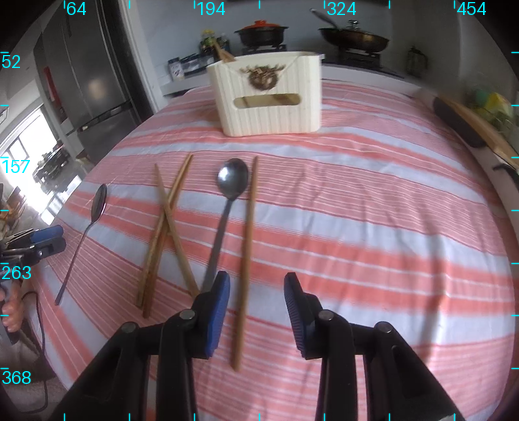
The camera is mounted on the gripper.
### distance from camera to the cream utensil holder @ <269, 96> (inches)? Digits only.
9.3

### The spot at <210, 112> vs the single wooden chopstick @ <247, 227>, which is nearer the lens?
single wooden chopstick @ <247, 227>

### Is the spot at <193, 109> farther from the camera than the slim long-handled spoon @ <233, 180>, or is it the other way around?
spot at <193, 109>

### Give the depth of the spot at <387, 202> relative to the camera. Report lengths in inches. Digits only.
7.0

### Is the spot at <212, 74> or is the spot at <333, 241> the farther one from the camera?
spot at <212, 74>

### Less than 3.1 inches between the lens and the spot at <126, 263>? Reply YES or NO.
NO

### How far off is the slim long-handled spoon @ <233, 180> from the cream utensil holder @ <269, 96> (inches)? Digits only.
5.5

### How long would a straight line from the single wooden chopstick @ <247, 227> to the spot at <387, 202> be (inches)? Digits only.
5.9

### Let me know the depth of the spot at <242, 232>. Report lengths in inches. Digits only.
7.1

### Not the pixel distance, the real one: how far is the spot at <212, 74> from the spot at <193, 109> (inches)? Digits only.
10.3

